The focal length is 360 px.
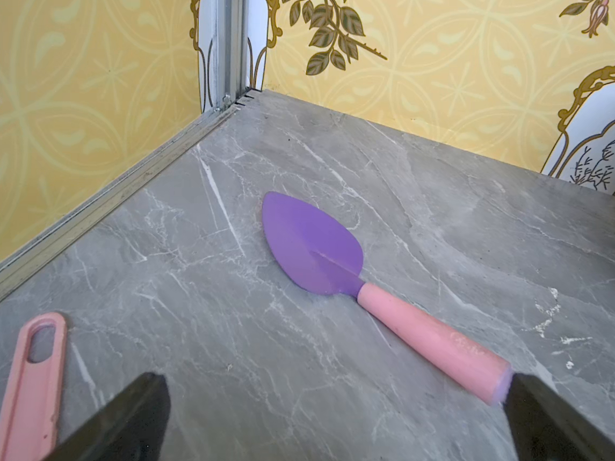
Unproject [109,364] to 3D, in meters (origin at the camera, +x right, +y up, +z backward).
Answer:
(-0.112, -0.070, -0.222)

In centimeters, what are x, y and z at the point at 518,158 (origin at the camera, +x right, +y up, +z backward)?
(30.2, 9.8, -48.7)

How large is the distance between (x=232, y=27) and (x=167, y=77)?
122mm

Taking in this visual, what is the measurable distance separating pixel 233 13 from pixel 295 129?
175 millimetres

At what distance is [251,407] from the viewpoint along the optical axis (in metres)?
0.214

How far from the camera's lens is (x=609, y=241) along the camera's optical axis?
37.0cm

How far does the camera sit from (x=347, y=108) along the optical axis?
0.522 metres

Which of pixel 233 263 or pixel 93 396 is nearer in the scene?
pixel 93 396

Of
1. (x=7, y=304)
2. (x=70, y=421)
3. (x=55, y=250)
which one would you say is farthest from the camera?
(x=55, y=250)

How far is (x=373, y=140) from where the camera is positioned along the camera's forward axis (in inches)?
18.07

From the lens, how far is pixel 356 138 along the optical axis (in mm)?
455

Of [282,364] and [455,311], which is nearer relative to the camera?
[282,364]

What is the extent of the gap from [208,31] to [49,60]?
0.765ft

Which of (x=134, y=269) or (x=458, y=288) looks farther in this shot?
(x=458, y=288)

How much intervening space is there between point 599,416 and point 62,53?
1.510 ft

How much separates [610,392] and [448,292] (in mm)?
119

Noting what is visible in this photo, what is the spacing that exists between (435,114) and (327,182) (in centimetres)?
22.1

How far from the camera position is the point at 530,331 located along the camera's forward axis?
0.272m

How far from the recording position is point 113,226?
298 millimetres

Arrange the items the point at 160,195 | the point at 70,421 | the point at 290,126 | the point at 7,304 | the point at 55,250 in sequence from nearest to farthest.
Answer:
the point at 70,421 < the point at 7,304 < the point at 55,250 < the point at 160,195 < the point at 290,126

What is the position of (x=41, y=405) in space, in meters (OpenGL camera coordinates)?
(-0.132, -0.080, -0.198)

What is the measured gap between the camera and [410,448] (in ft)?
0.679

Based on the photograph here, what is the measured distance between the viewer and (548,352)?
0.856 feet
